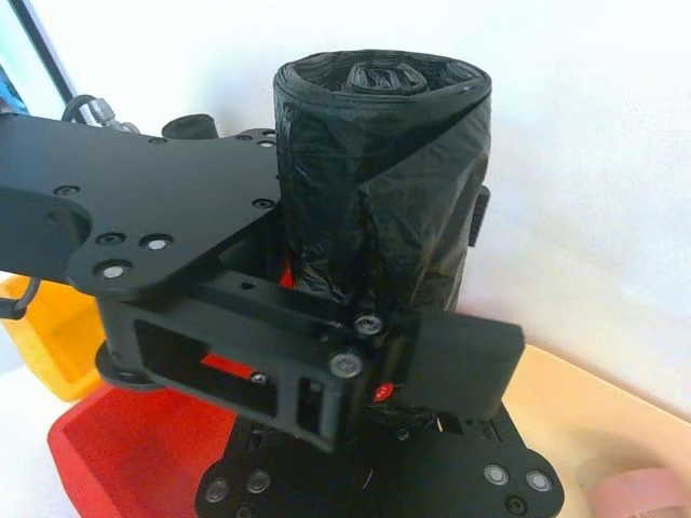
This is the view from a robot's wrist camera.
(1) Please report the distance between the lens and the surface at <126, 37>.
A. 47.7 cm
B. 22.5 cm
C. 100.9 cm
Solution: A. 47.7 cm
(2) Camera-to-surface at <667, 27> range?
A. 8.0 cm
B. 15.4 cm
C. 4.1 cm
D. 29.9 cm
Solution: B. 15.4 cm
(3) Which one's nearer, the surface at <656, 315> or the surface at <660, 31>?
A. the surface at <656, 315>
B. the surface at <660, 31>
Solution: B. the surface at <660, 31>
(4) Depth comparison between the surface at <610, 370> and the surface at <134, 416>: which is farther?
A. the surface at <610, 370>
B. the surface at <134, 416>
Solution: B. the surface at <134, 416>
(5) Depth to the surface at <647, 29>, please.
A. 11.3 cm
B. 8.0 cm
C. 22.3 cm
D. 15.9 cm
Solution: D. 15.9 cm
(6) Measure the straight-line distance from the surface at <647, 29> to the surface at <660, 31>.
Solution: 0.4 cm
